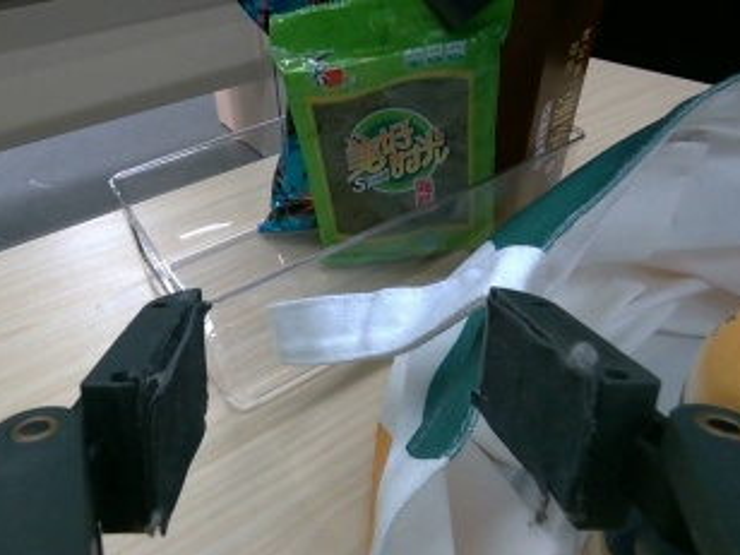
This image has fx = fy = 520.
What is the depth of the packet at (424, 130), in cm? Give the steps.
True size: about 10.6 cm
Endpoints: (299, 130), (496, 130)
Size in pixels = 496 - 299 = 197 px
Distance = focal length * true size / size in pixels = 520 * 10.6 / 197 = 28.0 cm
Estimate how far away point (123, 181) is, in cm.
32.9
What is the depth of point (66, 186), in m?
1.868
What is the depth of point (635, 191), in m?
0.230
